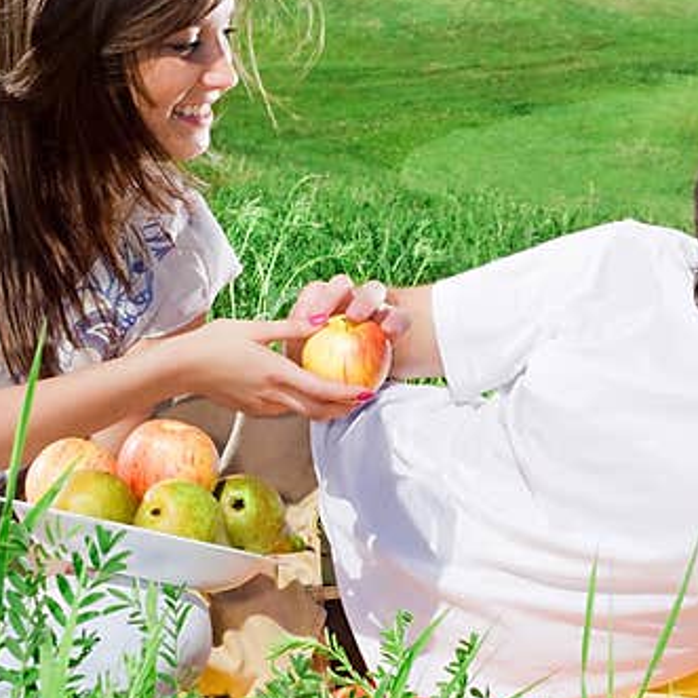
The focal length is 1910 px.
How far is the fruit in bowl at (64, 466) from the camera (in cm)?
257.8
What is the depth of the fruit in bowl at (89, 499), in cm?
247.7
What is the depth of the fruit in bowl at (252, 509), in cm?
260.9
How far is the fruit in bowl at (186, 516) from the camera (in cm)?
246.3
